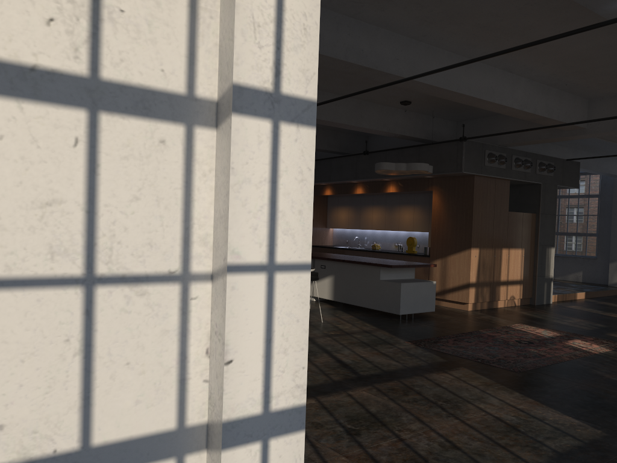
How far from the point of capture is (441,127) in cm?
1134

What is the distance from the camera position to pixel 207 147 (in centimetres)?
216

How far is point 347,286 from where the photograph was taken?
10.4 metres

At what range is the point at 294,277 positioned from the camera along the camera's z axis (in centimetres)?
229

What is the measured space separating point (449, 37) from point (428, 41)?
0.94 ft

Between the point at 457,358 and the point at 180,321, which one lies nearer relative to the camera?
the point at 180,321

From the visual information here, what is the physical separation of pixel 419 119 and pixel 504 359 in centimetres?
581

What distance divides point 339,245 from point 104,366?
13.3 metres

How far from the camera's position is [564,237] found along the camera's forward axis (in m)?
18.8

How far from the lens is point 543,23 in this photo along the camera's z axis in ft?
19.8

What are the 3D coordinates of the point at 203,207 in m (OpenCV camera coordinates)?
(-0.52, -0.15, 2.16)

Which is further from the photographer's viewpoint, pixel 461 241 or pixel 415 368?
pixel 461 241

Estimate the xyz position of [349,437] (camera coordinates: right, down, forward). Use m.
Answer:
(0.14, 1.47, 4.02)

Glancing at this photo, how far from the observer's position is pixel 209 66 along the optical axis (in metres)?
2.15

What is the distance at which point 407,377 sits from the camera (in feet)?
18.8

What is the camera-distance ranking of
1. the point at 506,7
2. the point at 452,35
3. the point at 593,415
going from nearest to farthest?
the point at 593,415 < the point at 506,7 < the point at 452,35

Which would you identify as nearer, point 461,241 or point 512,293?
point 461,241

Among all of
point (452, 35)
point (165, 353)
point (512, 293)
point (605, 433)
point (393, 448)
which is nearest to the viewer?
point (165, 353)

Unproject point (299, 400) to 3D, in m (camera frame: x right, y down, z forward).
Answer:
(-0.14, 0.69, 2.33)

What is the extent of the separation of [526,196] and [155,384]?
1139cm

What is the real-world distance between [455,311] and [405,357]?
4.15 meters

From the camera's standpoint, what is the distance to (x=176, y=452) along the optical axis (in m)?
2.14

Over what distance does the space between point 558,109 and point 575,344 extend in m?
3.82
